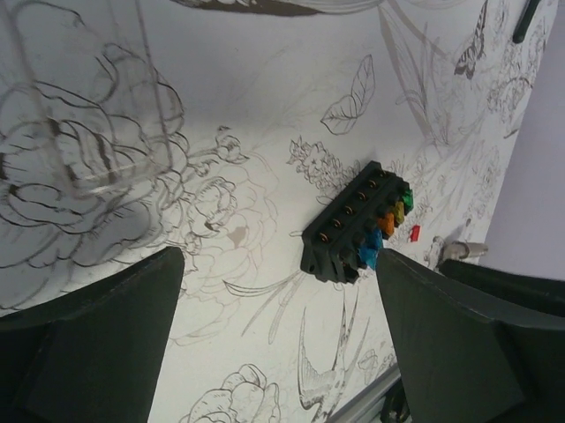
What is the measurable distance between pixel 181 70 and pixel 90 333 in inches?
4.37

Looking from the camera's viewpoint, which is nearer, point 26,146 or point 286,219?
point 26,146

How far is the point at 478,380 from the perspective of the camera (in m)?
0.072

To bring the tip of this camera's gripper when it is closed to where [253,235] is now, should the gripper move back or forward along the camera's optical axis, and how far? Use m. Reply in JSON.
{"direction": "forward", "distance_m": 0.057}

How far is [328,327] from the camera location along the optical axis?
309 mm

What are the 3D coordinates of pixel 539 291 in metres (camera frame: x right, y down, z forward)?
(0.129, 0.039, 0.171)

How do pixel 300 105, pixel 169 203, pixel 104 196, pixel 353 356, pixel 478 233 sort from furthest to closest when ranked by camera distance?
pixel 478 233, pixel 353 356, pixel 300 105, pixel 169 203, pixel 104 196

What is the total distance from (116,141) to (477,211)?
0.594 meters

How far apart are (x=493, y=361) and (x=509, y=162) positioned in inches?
29.56

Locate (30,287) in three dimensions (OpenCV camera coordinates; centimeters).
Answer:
(-9.4, 2.8, 12.8)

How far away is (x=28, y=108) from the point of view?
0.112 m

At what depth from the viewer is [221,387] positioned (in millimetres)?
223

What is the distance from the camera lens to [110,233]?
0.472ft

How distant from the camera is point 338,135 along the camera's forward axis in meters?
0.239

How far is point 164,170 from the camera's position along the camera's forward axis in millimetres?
153

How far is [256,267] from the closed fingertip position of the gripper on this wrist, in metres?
0.069

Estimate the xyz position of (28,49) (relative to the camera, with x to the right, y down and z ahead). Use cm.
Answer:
(-8.1, -5.2, 10.9)

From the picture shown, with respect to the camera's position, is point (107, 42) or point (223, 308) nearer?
point (107, 42)

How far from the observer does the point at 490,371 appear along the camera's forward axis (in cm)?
6.8

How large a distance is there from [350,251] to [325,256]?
0.057ft

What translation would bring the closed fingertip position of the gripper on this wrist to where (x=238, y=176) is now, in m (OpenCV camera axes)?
(-0.017, -0.037, 0.035)

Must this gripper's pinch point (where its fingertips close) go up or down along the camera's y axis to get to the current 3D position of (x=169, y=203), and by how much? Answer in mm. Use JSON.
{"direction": "up", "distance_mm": 22}

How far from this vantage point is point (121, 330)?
0.304 ft

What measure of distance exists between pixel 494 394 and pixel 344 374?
0.327 m

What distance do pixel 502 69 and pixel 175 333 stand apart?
0.526m

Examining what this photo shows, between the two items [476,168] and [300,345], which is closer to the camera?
[300,345]

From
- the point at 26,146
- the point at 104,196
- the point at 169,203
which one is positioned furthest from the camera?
the point at 169,203
